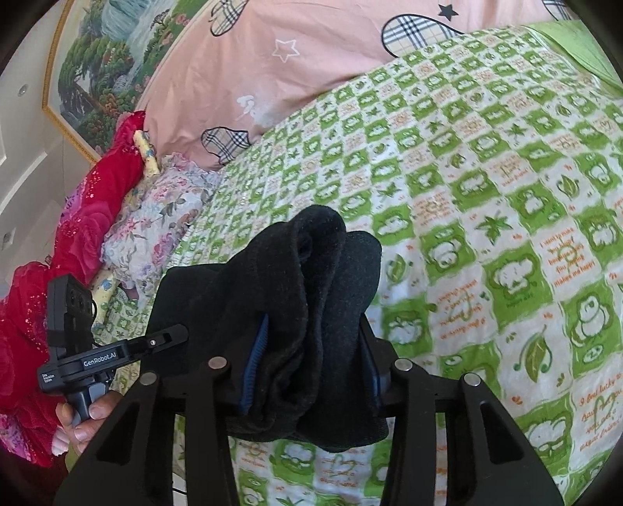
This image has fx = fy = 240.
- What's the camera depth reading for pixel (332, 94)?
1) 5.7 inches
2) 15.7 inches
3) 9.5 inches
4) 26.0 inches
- 2
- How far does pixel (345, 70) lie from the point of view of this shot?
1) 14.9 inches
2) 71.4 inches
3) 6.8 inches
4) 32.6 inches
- 1
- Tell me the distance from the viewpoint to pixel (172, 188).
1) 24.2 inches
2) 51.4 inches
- 1
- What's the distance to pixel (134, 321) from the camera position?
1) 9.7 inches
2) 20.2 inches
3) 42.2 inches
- 2
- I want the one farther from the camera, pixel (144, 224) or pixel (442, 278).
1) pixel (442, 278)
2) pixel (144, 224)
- 2
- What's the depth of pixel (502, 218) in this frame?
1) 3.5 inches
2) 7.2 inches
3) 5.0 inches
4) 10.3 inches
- 3
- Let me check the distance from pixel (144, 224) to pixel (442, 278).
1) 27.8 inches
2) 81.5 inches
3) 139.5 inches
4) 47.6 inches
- 1
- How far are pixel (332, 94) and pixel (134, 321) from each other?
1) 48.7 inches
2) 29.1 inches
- 2
